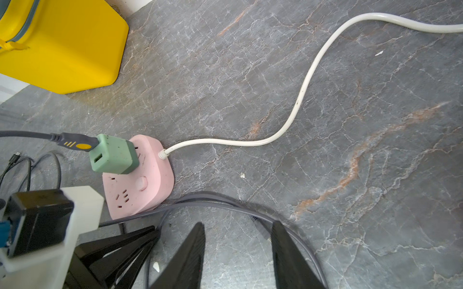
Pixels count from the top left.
Of the pink power strip at column 160, row 174 and the green USB charger at column 112, row 158, which do my fingertips lie closer to?
Options: the pink power strip | the green USB charger
the pink power strip

